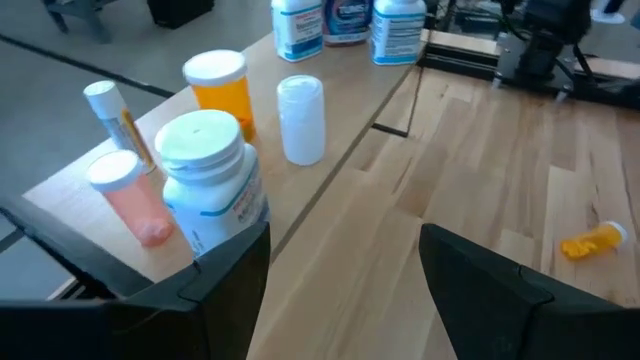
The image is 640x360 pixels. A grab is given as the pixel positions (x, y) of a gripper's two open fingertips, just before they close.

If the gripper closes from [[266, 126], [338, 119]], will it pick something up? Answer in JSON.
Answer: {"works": true}

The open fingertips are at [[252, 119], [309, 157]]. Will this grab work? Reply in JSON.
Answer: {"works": false, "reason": "slips"}

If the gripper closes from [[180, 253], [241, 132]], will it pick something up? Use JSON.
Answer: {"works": true}

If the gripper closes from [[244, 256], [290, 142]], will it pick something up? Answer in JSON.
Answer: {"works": false, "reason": "slips"}

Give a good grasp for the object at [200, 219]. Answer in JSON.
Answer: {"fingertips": [[160, 178], [269, 188]]}

